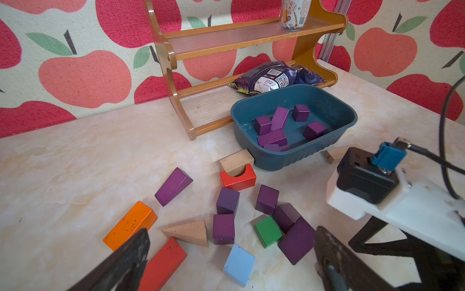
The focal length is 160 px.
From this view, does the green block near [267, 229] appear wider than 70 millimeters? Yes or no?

no

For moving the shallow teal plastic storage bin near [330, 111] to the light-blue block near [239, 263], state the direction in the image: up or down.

down

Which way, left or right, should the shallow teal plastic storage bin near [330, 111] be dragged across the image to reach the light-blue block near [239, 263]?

left

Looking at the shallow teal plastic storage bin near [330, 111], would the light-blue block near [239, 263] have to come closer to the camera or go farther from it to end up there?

farther

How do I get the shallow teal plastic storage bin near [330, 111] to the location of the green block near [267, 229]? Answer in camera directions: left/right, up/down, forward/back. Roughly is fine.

left 179 millimeters; down 183 millimeters; back 143 millimeters

